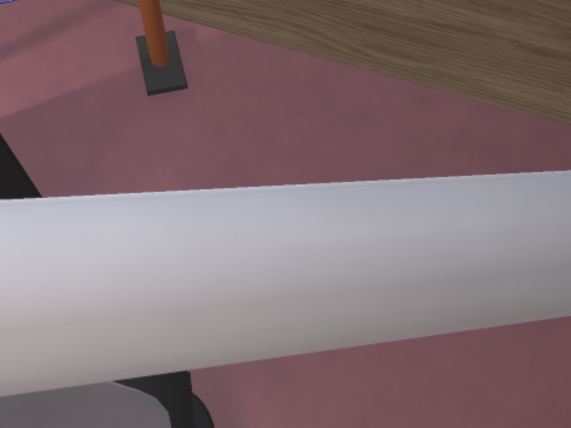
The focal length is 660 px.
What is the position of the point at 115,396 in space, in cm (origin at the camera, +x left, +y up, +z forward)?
(13.7, -14.7, 55.1)

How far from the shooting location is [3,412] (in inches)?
15.67

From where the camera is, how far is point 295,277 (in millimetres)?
267

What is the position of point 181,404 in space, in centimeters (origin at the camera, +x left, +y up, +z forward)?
(10.3, -18.8, 67.7)

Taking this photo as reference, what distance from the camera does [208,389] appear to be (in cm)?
81.7

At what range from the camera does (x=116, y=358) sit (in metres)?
0.25

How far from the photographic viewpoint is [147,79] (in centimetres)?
97.8

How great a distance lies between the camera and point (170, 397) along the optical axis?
2.192ft

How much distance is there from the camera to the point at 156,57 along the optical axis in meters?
0.97

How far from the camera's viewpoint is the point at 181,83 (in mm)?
978

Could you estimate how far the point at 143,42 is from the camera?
3.296 ft
